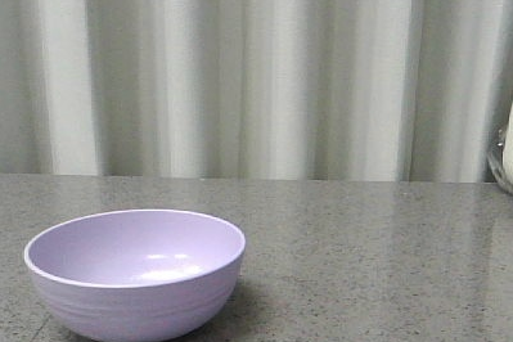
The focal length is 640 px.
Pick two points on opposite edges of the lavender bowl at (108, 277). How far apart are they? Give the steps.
Actual span ≈ 11.6 cm
Opposite edges: (31, 277), (237, 277)
Apparent span = 237 - 31 = 206 px
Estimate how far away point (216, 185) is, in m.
0.745
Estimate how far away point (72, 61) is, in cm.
73.9
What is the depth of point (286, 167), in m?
0.785
